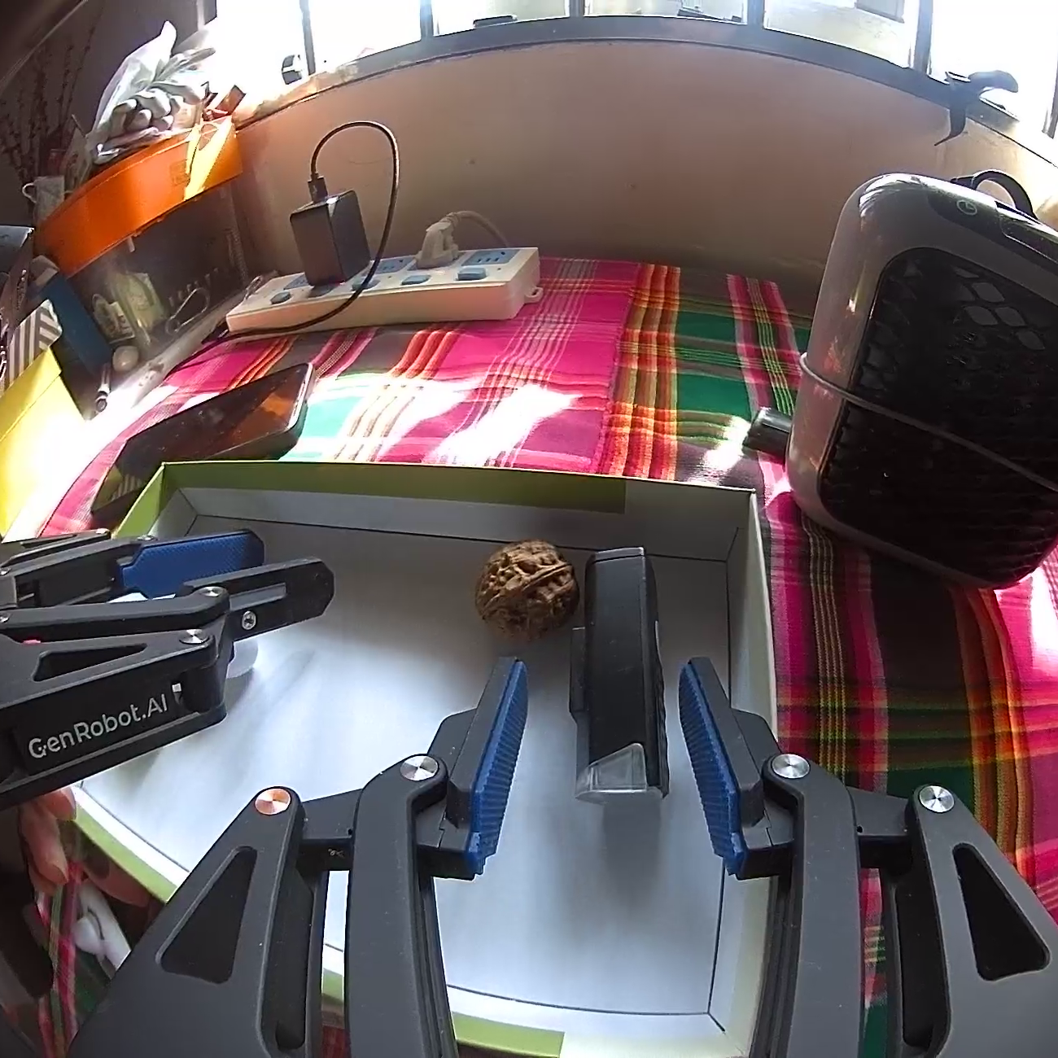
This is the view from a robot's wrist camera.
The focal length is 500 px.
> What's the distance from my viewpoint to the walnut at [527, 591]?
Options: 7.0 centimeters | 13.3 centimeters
13.3 centimeters
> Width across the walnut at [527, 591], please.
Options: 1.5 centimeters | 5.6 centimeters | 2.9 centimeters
2.9 centimeters
